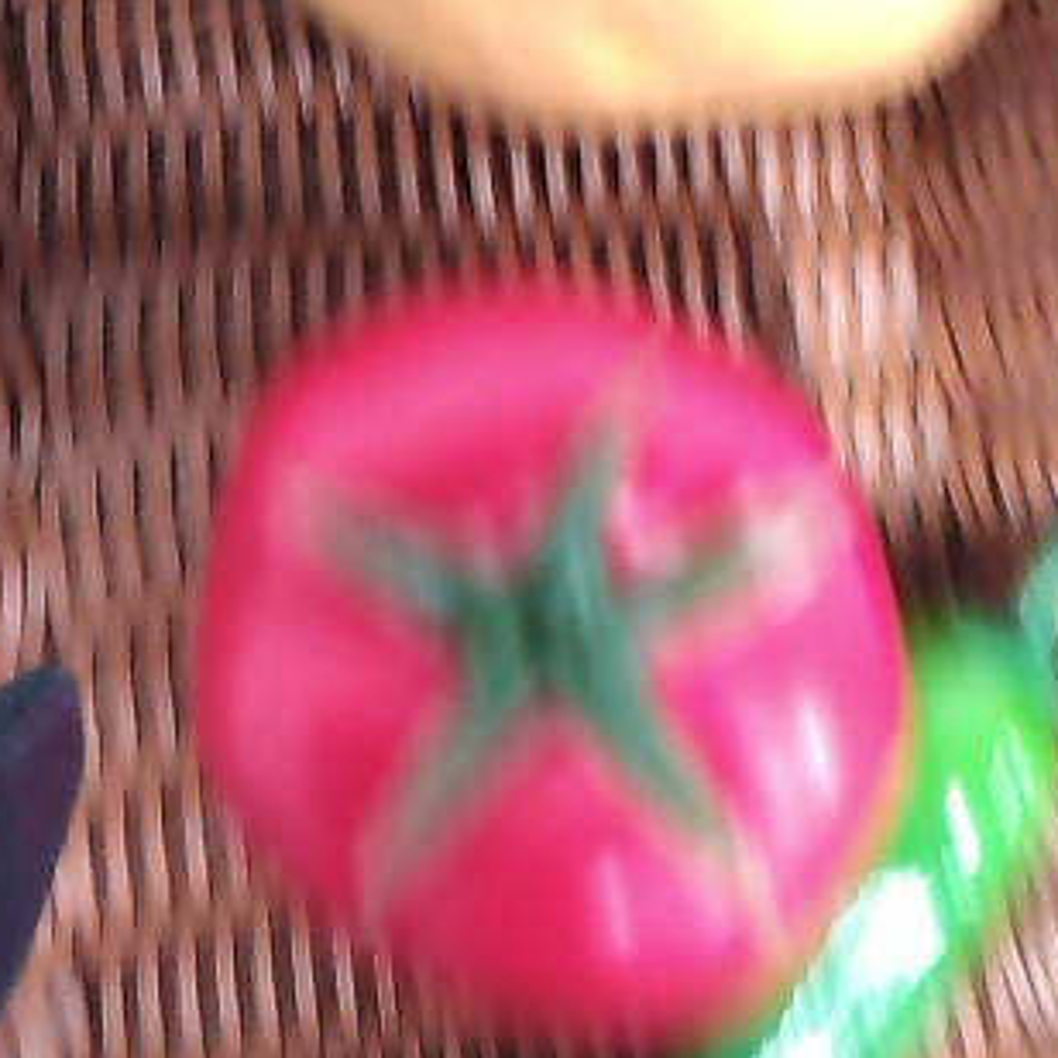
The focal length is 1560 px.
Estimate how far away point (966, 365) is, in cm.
22.7
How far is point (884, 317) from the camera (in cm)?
23.4
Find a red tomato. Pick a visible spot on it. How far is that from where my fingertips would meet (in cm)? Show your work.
Where the fingertips would meet: pixel (677, 699), depth ≈ 12.3 cm
Red tomato: pixel (551, 650), depth ≈ 15.6 cm
Forward = object depth - fingertip depth = 15.6 - 12.3 = 3.3 cm
Right of the fingertips ≈ -1.2 cm
Down from the fingertips ≈ 0.3 cm
Distance = √(forward² + right² + down²) = √(3.3² + (-1.2)² + 0.3²) = 3.5 cm
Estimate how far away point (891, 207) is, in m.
0.234
